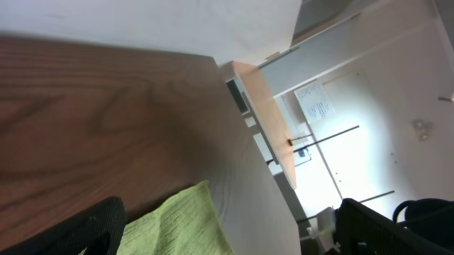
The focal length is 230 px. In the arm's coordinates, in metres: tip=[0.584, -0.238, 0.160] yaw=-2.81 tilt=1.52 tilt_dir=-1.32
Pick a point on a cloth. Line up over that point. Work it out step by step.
Cloth: at (179, 230)
Spot straight below the gripper: below the picture
Error right in the picture ≈ 0.138 m
Error up in the picture ≈ 0.127 m
Picture right, in the arm's axes = (cos(yaw), sin(yaw)) = (cos(-2.81), sin(-2.81)) = (-0.946, -0.326)
Picture up, in the arm's axes = (-sin(yaw), cos(yaw)) = (0.326, -0.946)
Move = error right × picture right + error up × picture up = 0.138 × (-0.946, -0.326) + 0.127 × (0.326, -0.946) = (-0.089, -0.165) m
Goal = tip + move = (0.584, -0.238) + (-0.089, -0.165) = (0.495, -0.403) m
Distance to move = √((-0.089)² + (-0.165)²) = 0.187 m
Lined up to begin with (within 0.02 m)? 0.187 ≥ 0.02, so no
